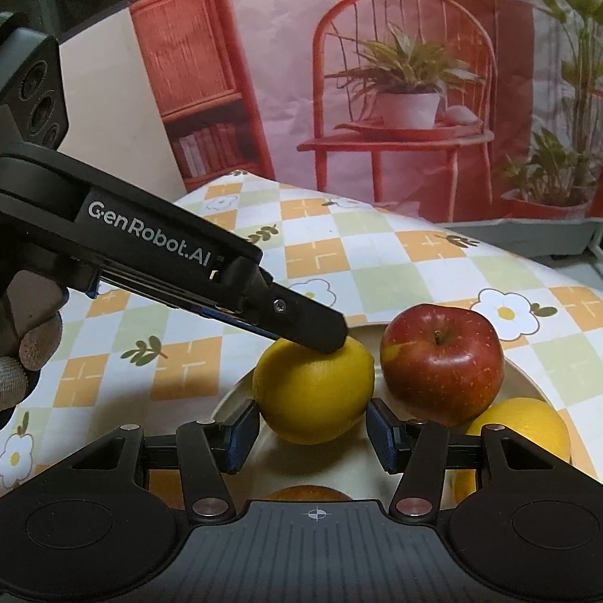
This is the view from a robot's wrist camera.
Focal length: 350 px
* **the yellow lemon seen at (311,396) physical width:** 0.049 m
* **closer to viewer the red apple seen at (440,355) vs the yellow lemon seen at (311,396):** the yellow lemon
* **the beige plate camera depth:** 0.174 m
